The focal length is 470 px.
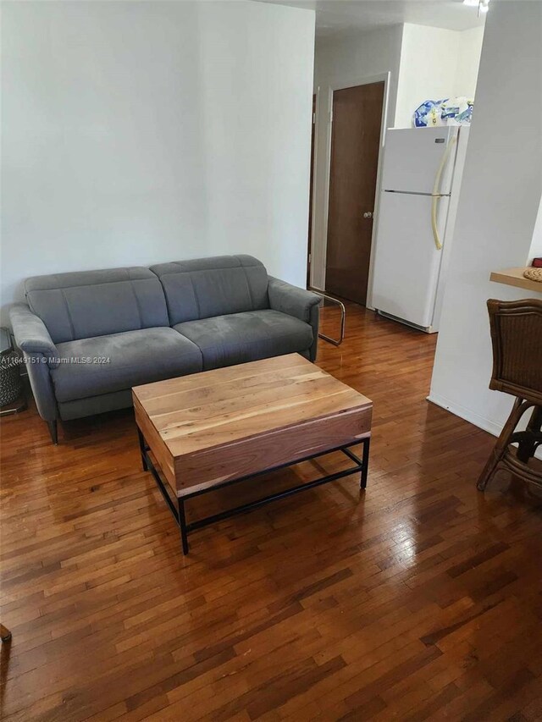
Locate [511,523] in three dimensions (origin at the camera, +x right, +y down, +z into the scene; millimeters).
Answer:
(1053, 713, 2057)

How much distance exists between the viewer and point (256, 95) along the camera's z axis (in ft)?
11.9

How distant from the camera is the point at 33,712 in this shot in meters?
1.36

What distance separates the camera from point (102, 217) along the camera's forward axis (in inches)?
131

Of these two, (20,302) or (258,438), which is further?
(20,302)

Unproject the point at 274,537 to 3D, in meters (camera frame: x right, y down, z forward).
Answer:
(0.02, 0.74, 1.97)

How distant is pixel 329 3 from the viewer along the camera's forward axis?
3.43 meters

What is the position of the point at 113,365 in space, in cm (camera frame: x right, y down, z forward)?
(-88, 2, 263)

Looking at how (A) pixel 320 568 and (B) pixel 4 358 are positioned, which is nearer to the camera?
(A) pixel 320 568

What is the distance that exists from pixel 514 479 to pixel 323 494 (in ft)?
3.18

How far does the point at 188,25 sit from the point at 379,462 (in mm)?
3141

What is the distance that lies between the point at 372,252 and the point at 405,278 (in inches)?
25.1

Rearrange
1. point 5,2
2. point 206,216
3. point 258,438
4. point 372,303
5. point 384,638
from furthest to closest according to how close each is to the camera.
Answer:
point 372,303 > point 206,216 > point 5,2 > point 258,438 > point 384,638

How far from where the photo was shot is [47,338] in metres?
2.50

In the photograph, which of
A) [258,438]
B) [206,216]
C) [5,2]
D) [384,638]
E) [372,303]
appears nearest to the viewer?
[384,638]

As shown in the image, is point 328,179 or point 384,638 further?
point 328,179

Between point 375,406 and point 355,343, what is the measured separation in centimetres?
113

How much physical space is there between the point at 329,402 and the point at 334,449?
8.6 inches

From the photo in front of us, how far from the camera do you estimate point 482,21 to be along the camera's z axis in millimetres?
3955

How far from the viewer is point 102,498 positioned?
2.21m

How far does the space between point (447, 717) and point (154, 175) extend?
3.44m

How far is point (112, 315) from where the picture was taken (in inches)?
121

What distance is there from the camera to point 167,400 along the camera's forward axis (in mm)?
2102
